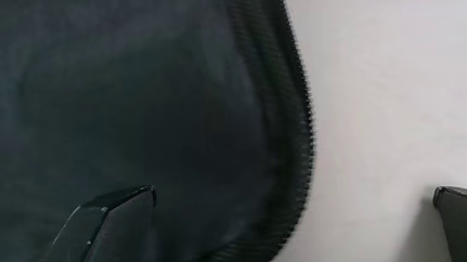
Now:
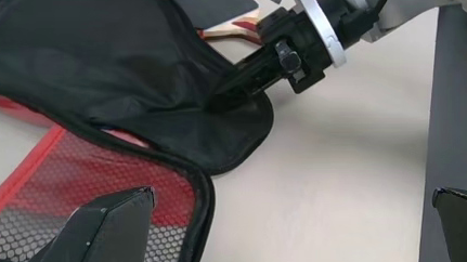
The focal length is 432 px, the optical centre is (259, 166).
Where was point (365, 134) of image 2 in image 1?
out of view
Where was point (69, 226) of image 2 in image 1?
on the gripper
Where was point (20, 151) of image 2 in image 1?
out of view
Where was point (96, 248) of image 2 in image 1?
on the gripper
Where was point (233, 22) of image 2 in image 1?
out of view
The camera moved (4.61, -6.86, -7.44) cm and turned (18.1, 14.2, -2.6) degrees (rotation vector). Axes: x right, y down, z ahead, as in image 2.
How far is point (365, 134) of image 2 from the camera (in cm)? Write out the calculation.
Match in image 1: out of view, so can't triangulate
Estimated depth: about 36.1 cm
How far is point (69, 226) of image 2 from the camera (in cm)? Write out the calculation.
Match in image 1: it moves with the camera, so can't triangulate
Estimated depth: about 7.3 cm
